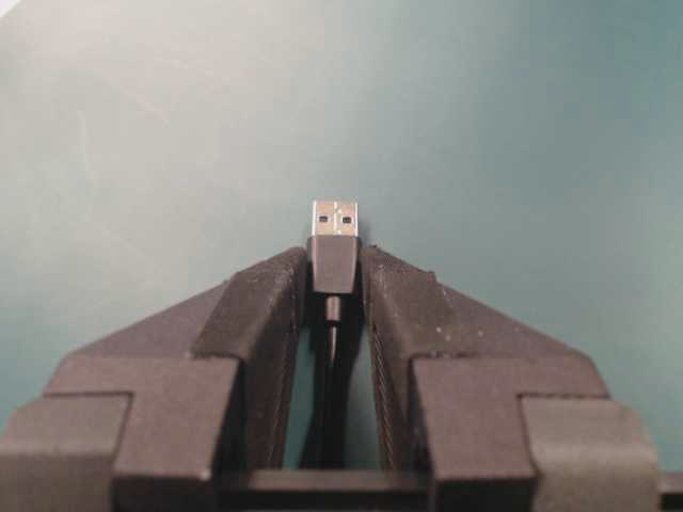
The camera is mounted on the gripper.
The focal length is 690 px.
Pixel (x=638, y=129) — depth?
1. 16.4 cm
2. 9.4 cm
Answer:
1.
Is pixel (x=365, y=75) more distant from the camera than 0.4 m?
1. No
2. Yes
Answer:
1.
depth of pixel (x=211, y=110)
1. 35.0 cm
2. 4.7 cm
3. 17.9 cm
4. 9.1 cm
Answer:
3.
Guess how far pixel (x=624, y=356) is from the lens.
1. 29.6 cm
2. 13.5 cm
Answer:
2.
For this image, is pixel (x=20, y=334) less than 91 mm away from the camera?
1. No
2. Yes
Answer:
1.
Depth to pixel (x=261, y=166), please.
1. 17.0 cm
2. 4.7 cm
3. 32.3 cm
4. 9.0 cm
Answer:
1.
